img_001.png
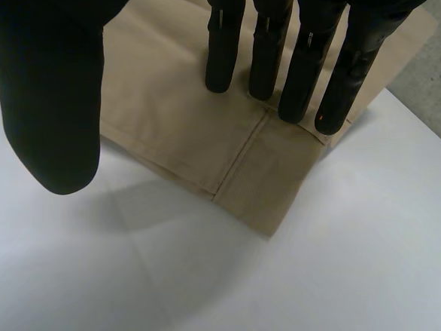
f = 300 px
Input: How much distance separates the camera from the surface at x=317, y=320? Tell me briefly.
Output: That's 24.8 centimeters.
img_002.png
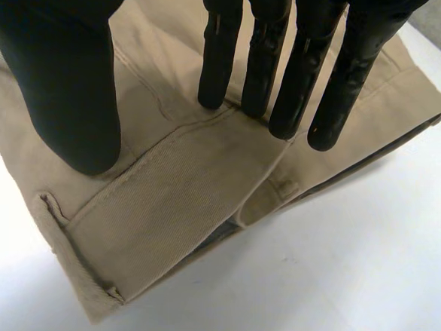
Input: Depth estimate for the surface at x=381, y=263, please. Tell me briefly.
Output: I'd estimate 30.5 centimeters.
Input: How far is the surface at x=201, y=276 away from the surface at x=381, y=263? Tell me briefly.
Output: I'd say 18.9 centimeters.
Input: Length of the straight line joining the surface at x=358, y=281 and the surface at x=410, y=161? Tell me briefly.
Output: About 17.5 centimeters apart.
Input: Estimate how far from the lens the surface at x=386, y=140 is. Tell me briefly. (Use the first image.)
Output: I'd estimate 40.8 centimeters.
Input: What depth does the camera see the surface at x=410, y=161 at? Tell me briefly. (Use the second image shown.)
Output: It's about 37.0 centimeters away.
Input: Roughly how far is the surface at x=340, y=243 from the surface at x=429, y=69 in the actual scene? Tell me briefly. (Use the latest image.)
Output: Roughly 37.6 centimeters in a straight line.
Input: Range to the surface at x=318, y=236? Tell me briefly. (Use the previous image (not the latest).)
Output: Roughly 29.1 centimeters.
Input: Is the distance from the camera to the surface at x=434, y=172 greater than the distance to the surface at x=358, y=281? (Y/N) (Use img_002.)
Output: Y
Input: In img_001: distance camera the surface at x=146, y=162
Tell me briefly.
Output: The surface at x=146, y=162 sits about 27.4 centimeters away.
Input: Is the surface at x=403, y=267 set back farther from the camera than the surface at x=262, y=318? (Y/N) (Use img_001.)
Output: Y
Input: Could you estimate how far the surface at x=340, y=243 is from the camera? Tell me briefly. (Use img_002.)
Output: About 30.4 centimeters.
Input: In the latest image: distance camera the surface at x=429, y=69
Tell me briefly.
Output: The camera is 48.9 centimeters from the surface at x=429, y=69.
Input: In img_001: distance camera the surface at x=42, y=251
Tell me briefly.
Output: Somewhere near 21.5 centimeters.
